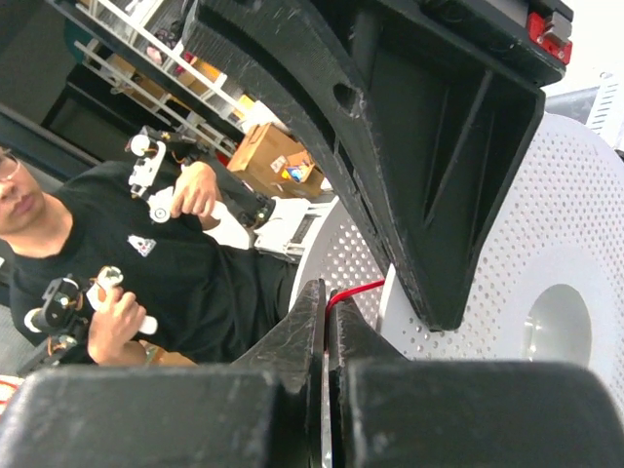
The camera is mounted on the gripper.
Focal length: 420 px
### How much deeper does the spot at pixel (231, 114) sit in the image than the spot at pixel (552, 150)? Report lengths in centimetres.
The spot at pixel (231, 114) is farther by 335.2 cm.

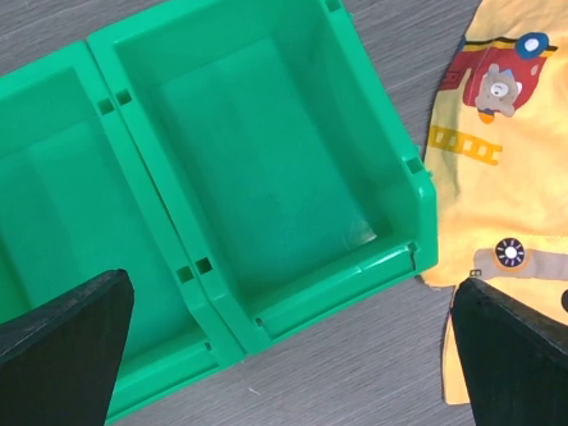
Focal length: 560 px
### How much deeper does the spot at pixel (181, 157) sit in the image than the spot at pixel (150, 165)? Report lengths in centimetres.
The spot at pixel (181, 157) is farther by 7.9 cm.

